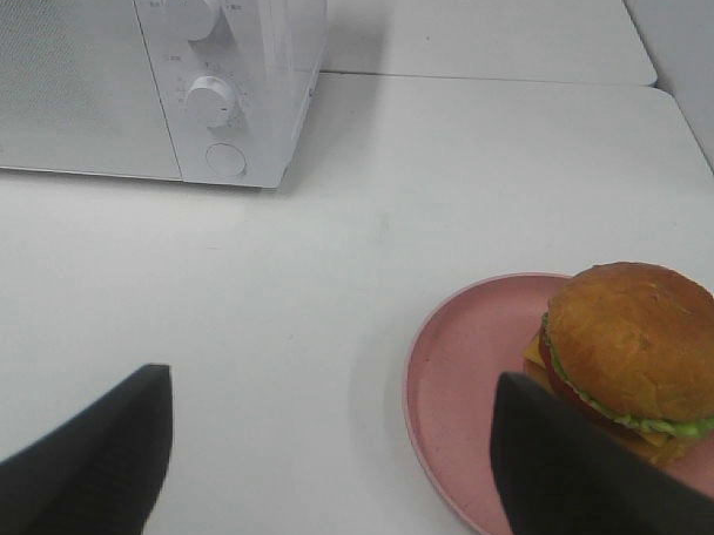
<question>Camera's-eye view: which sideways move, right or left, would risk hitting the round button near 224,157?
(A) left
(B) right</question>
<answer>A</answer>
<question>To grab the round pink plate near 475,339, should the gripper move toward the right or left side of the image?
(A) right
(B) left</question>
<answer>A</answer>
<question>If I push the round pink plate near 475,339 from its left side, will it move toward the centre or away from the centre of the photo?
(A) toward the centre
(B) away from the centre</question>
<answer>B</answer>
